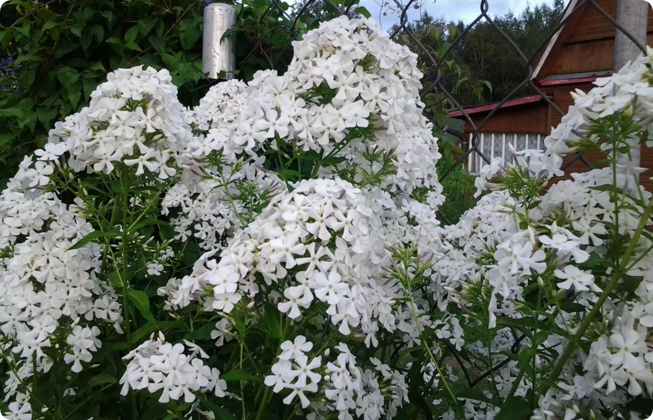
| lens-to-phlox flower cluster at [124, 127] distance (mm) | 937 |
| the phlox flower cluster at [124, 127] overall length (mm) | 180 |
